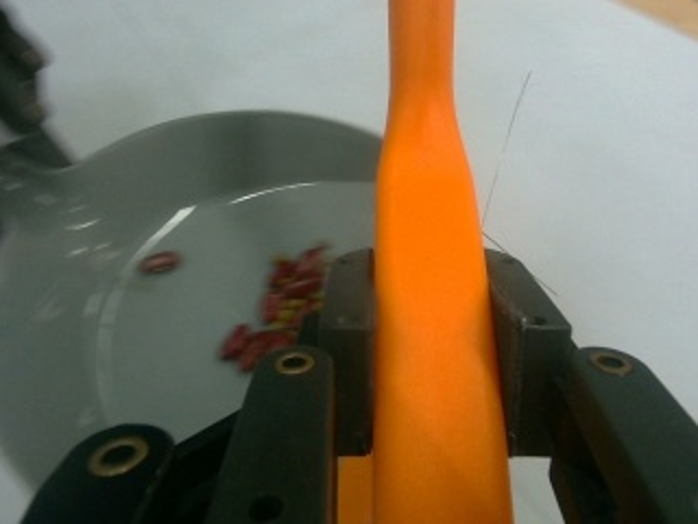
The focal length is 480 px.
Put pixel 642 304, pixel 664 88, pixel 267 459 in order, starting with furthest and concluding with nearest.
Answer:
pixel 664 88 → pixel 642 304 → pixel 267 459

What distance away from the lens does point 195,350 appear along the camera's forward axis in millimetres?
186

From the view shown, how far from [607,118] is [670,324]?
0.130 meters

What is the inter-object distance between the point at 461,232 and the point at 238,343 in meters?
0.118

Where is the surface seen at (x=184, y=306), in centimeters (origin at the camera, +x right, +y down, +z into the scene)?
(-6.7, 1.8, 19.8)

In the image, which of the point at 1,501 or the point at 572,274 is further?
the point at 572,274

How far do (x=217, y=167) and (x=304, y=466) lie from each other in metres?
0.193

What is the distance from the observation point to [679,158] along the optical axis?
0.779 ft

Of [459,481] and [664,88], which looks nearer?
[459,481]

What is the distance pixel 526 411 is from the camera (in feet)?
0.249

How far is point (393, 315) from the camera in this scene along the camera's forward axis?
0.086m

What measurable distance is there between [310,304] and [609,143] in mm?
182

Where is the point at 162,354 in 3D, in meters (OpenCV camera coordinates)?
(-0.071, 0.035, 0.186)

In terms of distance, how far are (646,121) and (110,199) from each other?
0.278m

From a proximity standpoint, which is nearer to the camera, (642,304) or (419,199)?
(419,199)

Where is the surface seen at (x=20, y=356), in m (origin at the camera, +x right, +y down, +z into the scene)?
(-0.119, 0.035, 0.180)

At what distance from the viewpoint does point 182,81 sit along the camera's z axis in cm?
28.3

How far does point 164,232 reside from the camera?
0.727 ft

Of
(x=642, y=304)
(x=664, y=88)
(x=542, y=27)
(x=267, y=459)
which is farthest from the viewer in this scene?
(x=542, y=27)

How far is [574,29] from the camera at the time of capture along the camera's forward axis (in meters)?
0.309

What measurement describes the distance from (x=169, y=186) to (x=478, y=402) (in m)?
0.184

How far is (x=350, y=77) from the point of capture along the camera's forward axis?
0.929 ft

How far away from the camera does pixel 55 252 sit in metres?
0.202
